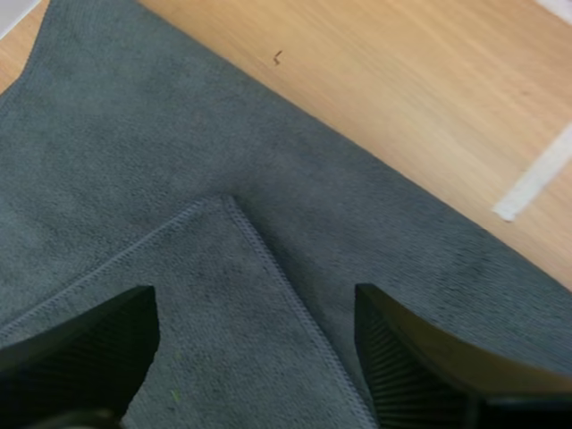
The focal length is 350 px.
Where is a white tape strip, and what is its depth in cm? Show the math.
Location: (555, 158)
Endpoints: (531, 166), (548, 182)
Span in pixels = √((548 − 531)² + (182 − 166)²) = 23 px
Physical span ≈ 1.2 cm
Depth = focal length × physical span ÷ span in pixels = 350 × 1.2 ÷ 23 = 18.3 cm
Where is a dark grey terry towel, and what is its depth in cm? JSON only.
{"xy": [128, 122], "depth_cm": 19.9}
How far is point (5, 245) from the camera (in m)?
0.196
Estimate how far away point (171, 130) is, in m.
0.196
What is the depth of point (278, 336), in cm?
17.6
